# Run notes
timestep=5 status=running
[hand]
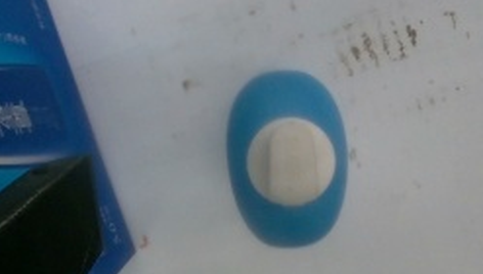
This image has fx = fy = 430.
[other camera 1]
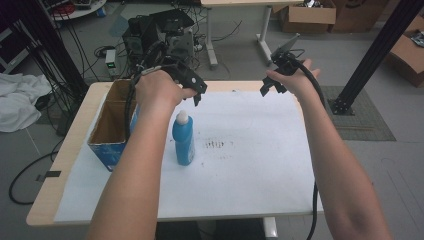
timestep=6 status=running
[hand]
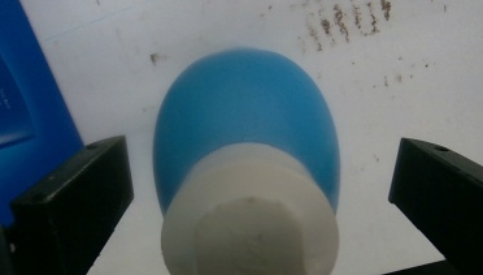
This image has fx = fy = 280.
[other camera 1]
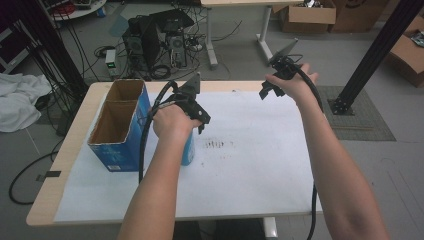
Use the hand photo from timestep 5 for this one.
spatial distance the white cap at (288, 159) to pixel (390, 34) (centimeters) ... 22.7
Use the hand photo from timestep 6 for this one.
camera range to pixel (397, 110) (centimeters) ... 23.4
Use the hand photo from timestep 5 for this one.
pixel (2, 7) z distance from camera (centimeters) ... 27.2
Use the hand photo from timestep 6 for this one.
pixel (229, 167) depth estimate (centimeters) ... 4.7
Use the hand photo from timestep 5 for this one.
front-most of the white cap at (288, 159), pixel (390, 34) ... white cap at (288, 159)
